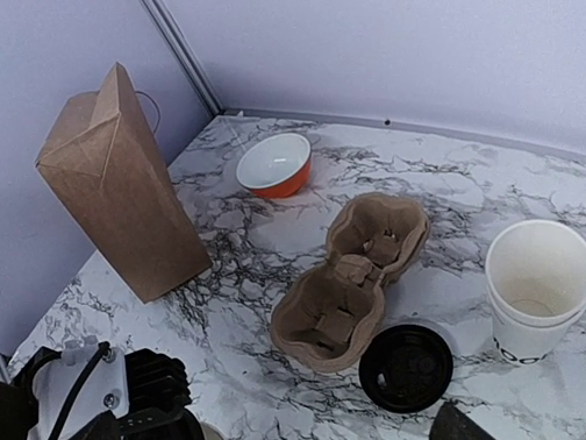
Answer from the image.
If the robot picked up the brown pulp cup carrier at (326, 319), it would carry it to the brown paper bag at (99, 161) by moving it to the left in the frame.
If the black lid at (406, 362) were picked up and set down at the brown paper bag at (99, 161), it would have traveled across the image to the left.
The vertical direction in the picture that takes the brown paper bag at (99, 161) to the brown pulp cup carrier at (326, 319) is down.
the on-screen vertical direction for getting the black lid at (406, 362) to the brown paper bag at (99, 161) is up
